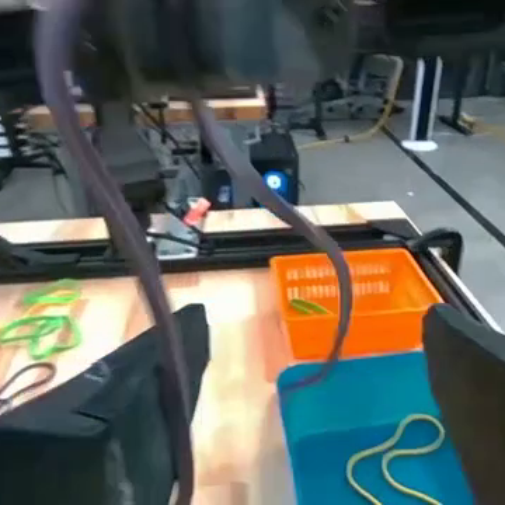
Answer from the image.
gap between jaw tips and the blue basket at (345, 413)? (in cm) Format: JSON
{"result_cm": 28.0}
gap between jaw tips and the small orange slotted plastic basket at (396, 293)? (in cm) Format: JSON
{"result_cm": 42.2}
